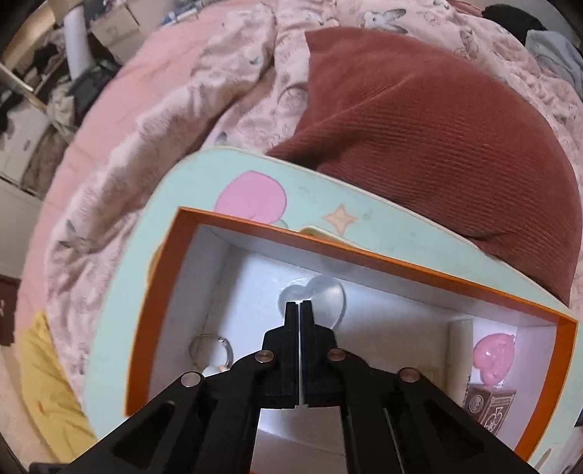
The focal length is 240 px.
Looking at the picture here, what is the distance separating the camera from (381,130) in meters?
0.14

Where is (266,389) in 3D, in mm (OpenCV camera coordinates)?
(-9, 49, 64)

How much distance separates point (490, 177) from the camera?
11.7 cm

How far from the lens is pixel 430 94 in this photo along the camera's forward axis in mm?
126

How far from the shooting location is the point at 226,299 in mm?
153

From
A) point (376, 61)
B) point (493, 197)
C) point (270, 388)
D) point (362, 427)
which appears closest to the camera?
point (362, 427)

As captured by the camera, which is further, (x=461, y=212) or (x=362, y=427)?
(x=461, y=212)

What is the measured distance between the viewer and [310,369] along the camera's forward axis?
0.07 meters

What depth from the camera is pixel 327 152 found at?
177 mm

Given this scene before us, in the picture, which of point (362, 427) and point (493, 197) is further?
point (493, 197)

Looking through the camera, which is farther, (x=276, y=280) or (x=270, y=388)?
(x=276, y=280)

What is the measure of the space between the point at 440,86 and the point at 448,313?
171mm

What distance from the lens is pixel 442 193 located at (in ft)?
0.45

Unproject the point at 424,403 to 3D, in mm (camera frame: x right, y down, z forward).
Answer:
(40, 51, 49)

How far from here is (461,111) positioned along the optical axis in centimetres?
12.0

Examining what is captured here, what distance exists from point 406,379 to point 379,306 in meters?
0.09

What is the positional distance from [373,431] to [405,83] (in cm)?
19.8

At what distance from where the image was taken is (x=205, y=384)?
0.206 feet

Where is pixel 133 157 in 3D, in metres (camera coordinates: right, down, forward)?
(-0.200, -0.102, 0.233)

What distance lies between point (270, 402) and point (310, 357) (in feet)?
0.07

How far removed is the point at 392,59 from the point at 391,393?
0.23 metres

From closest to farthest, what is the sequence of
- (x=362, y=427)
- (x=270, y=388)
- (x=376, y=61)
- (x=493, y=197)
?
(x=362, y=427) → (x=270, y=388) → (x=493, y=197) → (x=376, y=61)
